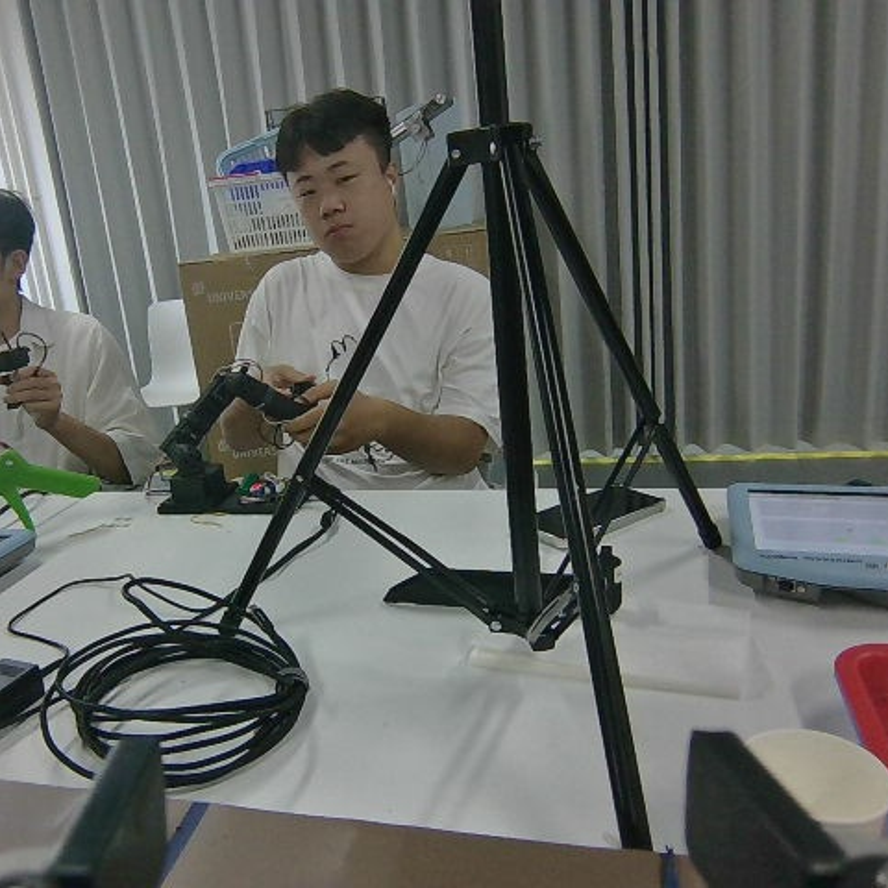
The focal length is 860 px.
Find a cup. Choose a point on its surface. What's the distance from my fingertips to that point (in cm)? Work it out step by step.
Where the fingertips would meet: pixel (420, 753), depth ≈ 16.0 cm
Cup: pixel (844, 787), depth ≈ 42.4 cm
Ahead = object depth - fingertip depth = 42.4 - 16.0 = 26.4 cm
Right of the fingertips ≈ 22.9 cm
Down from the fingertips ≈ 11.2 cm
Distance = √(ahead² + right² + down²) = √(26.4² + 22.9² + 11.2²) = 36.7 cm
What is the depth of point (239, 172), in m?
2.647
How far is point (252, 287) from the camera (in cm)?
256.5
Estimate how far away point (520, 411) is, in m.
0.638
